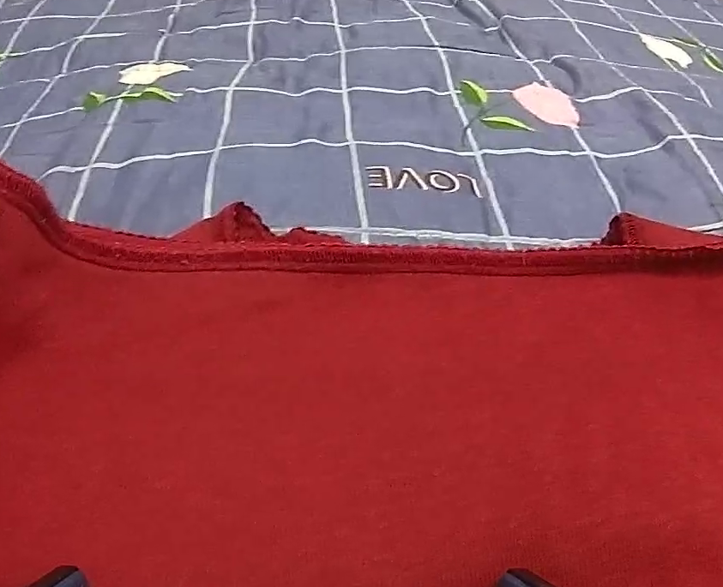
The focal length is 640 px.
red knit garment pixel	(287, 444)
word LOVE (x, y)	(424, 180)
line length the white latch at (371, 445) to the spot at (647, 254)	Not in frame.
pixel of the blue checked bedspread	(331, 82)
